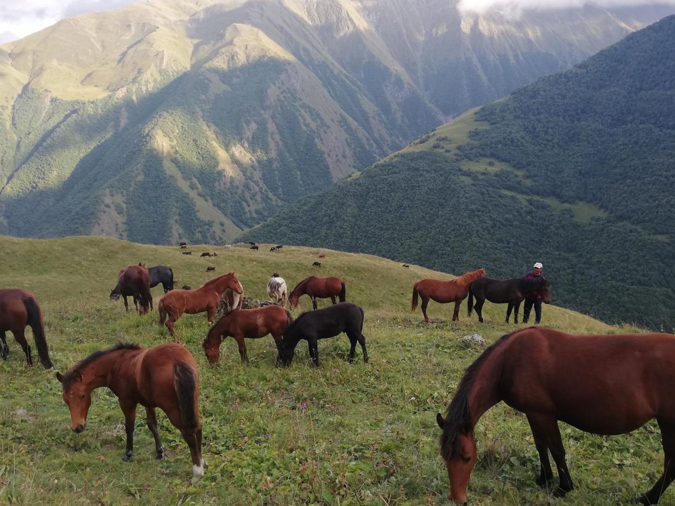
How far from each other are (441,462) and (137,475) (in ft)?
17.0

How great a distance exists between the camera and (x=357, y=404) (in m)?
10.9

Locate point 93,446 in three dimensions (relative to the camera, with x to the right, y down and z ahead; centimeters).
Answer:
(-467, 371, 851)

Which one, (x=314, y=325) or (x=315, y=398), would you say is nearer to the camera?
(x=315, y=398)

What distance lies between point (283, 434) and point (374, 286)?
116 ft

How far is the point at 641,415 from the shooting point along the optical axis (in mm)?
6310

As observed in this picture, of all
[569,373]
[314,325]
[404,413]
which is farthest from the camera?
[314,325]

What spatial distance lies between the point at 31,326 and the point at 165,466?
761 centimetres

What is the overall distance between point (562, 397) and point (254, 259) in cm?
4023

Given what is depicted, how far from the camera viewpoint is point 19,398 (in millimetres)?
10882

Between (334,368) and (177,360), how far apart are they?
6.23 metres

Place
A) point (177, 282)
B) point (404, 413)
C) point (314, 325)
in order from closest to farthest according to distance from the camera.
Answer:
1. point (404, 413)
2. point (314, 325)
3. point (177, 282)

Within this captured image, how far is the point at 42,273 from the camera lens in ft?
126

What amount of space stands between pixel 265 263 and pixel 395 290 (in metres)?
13.1

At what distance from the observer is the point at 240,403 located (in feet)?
35.9

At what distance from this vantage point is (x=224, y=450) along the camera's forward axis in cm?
838

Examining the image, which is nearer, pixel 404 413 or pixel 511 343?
pixel 511 343

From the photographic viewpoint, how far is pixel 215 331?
13.8m

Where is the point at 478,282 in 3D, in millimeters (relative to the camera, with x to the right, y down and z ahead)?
(7469, 1618, 23565)

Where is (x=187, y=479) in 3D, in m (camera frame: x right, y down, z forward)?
(-2.53, 3.82, 7.49)

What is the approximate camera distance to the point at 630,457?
7959 millimetres

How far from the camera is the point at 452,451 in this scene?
6.67m

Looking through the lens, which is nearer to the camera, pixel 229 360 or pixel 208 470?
pixel 208 470
